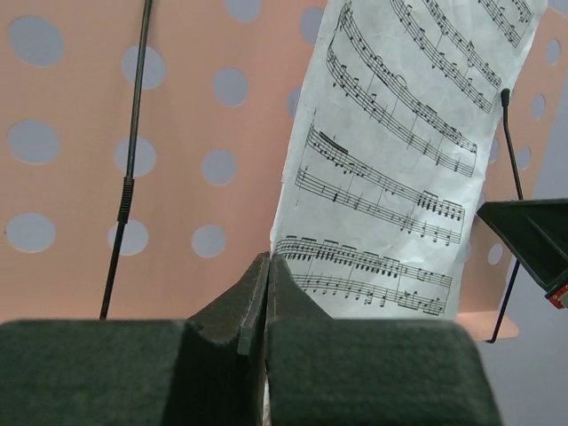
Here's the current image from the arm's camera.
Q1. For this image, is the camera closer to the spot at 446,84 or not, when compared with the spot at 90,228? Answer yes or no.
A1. no

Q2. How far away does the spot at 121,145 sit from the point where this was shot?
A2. 0.182 metres

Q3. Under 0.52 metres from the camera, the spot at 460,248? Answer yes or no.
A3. yes

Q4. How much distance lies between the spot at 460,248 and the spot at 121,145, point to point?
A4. 0.228 metres

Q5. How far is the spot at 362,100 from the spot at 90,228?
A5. 0.158 metres

